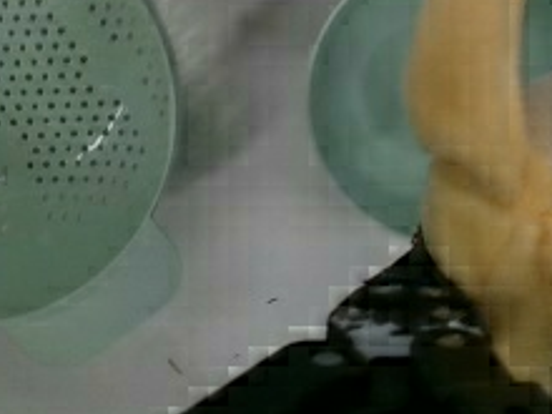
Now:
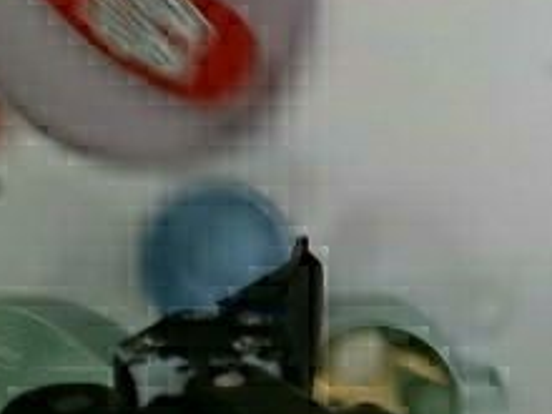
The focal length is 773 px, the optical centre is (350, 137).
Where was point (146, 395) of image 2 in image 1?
on the gripper
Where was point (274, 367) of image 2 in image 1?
on the gripper
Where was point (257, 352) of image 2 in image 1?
on the gripper
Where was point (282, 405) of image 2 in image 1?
on the gripper
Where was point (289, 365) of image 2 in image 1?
on the gripper
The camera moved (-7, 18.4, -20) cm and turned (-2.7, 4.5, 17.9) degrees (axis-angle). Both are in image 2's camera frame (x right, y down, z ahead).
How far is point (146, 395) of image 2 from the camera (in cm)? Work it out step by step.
In image 1: it moves with the camera, so can't triangulate
Depth by eye ~ 10.6 cm
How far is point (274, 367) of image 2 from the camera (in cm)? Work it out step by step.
In image 1: it moves with the camera, so can't triangulate
Depth by eye ~ 10.9 cm
